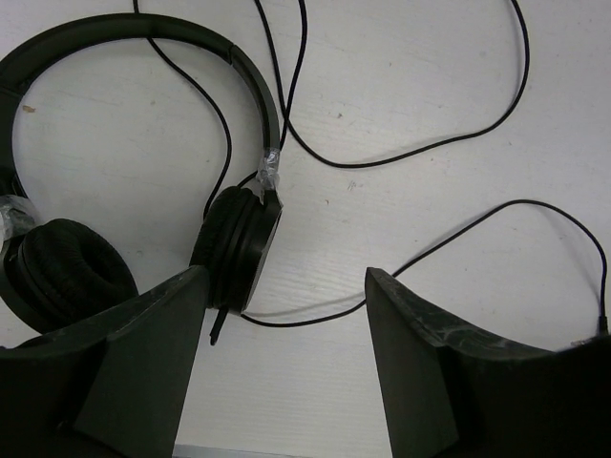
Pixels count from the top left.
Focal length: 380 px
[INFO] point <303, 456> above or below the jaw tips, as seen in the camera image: Below.
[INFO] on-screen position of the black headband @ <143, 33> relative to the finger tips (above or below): Above.
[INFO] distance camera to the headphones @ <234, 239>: 0.181 m.
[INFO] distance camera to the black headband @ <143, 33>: 0.212 m.
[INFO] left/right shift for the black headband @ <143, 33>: Left: 0.084 m.
